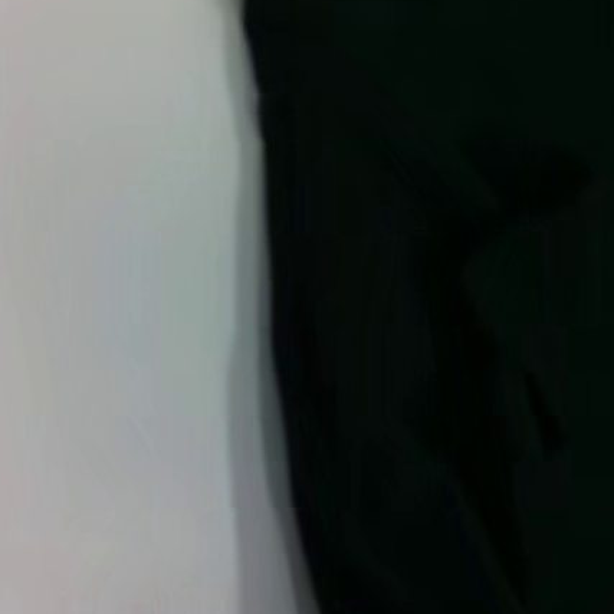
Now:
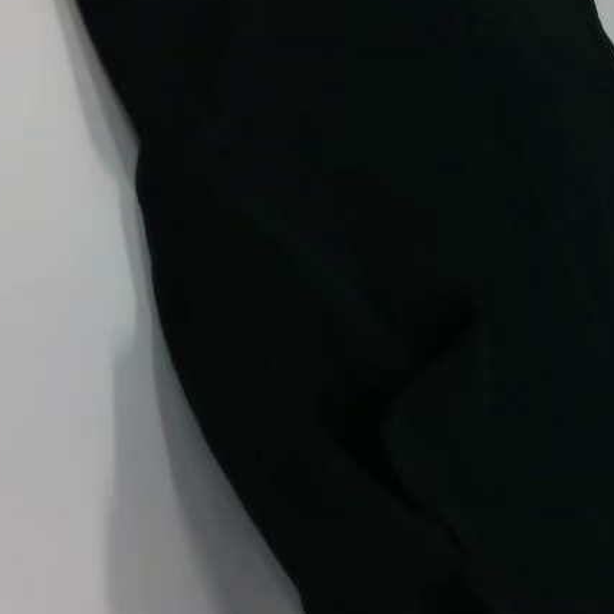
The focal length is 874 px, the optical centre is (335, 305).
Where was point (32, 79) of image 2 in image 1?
out of view
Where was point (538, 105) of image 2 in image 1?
out of view
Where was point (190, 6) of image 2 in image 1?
out of view
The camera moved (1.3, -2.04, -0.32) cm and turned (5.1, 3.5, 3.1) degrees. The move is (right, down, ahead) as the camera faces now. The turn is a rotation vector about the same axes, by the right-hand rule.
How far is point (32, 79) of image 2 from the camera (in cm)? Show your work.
Match in image 1: out of view, so can't triangulate
Depth ~ 26.1 cm
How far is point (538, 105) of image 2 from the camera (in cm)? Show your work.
Match in image 1: out of view, so can't triangulate
Depth ~ 56.0 cm
